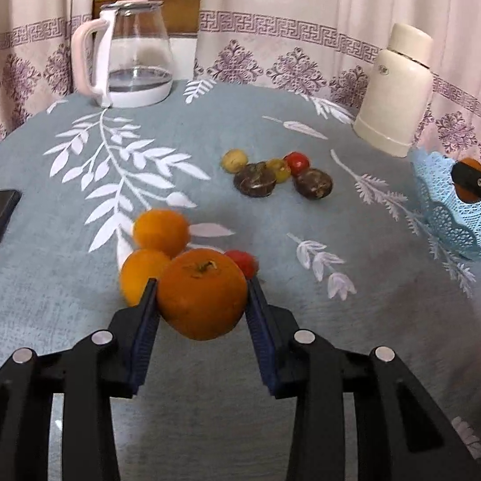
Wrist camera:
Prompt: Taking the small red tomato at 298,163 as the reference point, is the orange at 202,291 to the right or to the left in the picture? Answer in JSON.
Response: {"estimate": "left"}

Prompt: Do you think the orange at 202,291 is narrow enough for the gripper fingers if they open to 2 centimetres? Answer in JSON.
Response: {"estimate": false}

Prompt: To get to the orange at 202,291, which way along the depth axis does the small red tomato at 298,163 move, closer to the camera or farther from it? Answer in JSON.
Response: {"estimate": "closer"}

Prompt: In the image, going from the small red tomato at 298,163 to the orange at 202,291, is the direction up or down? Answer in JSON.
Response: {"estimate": "down"}

